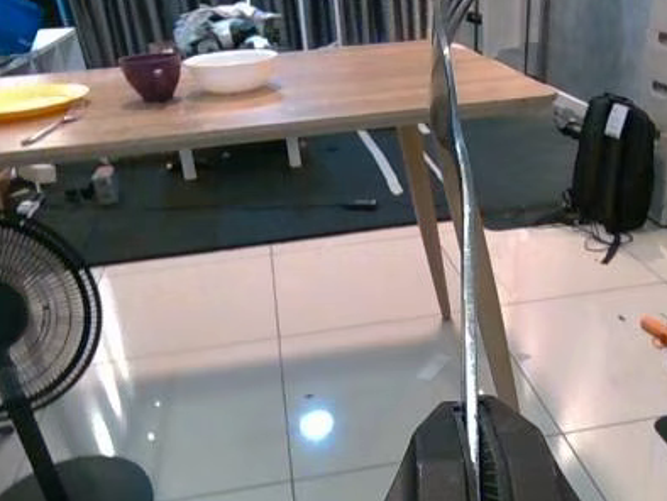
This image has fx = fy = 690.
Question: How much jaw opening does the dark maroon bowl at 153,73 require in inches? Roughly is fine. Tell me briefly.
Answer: I'd put it at 3 inches.

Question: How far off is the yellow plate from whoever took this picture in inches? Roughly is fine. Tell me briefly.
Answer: Roughly 40 inches.

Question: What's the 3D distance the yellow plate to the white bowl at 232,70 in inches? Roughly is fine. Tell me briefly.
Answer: Straight line: 12 inches.

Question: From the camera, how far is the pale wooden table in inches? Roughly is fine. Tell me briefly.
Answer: Depth: 39 inches.

